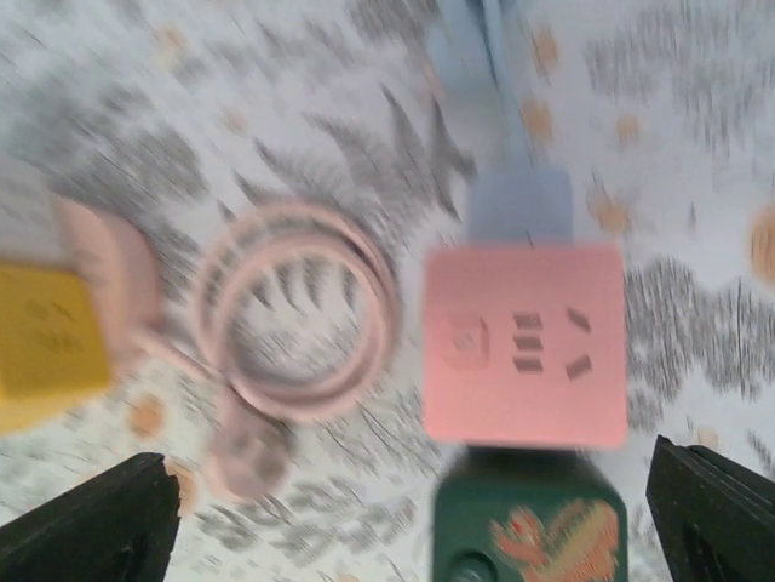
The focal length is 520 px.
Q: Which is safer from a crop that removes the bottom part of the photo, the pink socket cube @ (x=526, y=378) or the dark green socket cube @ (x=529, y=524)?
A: the pink socket cube
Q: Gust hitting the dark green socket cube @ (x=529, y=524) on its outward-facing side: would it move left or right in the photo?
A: left
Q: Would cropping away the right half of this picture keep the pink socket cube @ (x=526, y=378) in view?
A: no
